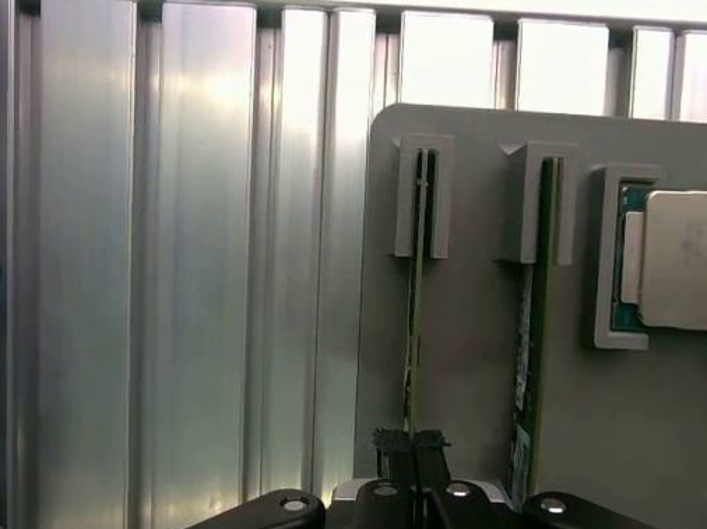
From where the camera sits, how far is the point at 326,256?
18.9 cm

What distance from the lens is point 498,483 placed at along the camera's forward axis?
182mm

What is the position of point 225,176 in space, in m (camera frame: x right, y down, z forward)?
(-0.043, -0.030, 0.189)

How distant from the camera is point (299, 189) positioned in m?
0.19

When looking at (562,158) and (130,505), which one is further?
(130,505)

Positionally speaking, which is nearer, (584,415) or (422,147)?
(422,147)

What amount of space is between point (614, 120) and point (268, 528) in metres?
0.16

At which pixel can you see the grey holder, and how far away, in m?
[668,423], 0.181 m

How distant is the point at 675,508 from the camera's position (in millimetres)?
182

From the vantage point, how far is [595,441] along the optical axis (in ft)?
0.60

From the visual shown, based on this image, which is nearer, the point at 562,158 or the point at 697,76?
the point at 562,158

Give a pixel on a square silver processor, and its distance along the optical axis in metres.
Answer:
(699, 257), 0.166 metres

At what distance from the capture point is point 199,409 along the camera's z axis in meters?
0.19

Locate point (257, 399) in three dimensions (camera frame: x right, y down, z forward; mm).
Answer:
(-33, 47, 191)

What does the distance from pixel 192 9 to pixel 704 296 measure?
0.19m

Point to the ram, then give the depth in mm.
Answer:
[417, 311], 167 mm

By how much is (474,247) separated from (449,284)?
15 mm

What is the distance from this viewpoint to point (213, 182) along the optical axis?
18.9 centimetres

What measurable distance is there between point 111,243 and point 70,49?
0.215 ft

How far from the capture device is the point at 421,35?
0.19 meters
